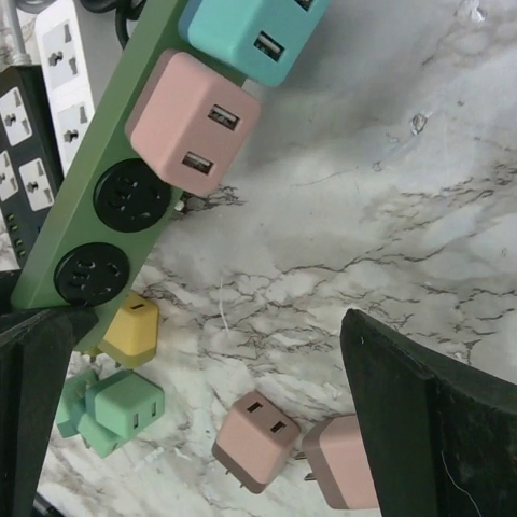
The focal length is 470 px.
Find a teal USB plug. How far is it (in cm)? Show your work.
Pixel: (124, 399)
Endpoints: (96, 384), (153, 421)
Apparent size = √((153 - 96)² + (421 - 384)²) = 68 px
Physical size ≈ 5.1 cm
Depth = focal length · physical size / apparent size = 470 · 5.1 / 68 = 35.2 cm
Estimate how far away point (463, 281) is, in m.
0.20
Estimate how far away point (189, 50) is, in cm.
17.9
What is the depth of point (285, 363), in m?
0.28
